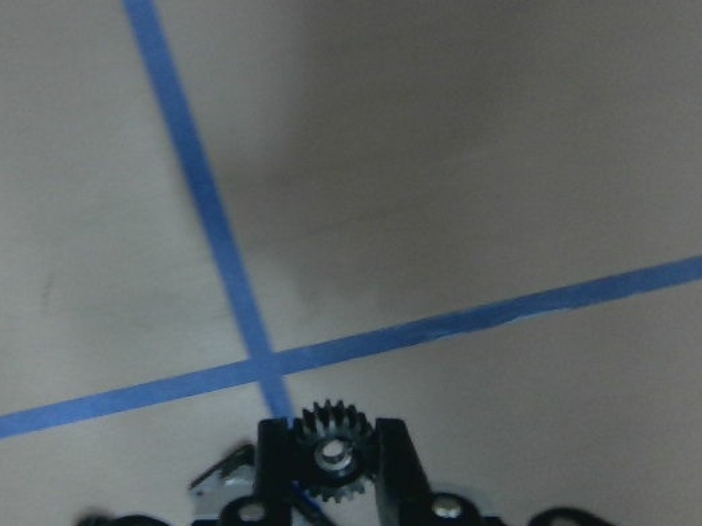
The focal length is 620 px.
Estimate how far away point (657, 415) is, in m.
0.252
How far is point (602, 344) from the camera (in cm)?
24.3
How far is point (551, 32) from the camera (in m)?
0.211
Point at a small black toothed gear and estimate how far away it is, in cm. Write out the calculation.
Location: (330, 432)
Opposite edges: (331, 404), (336, 499)
Size in pixels = √((336 - 331)² + (499 - 404)²) = 95 px
True size ≈ 2.4 cm
Depth = focal length × true size / size in pixels = 620 × 2.4 / 95 = 15.7 cm
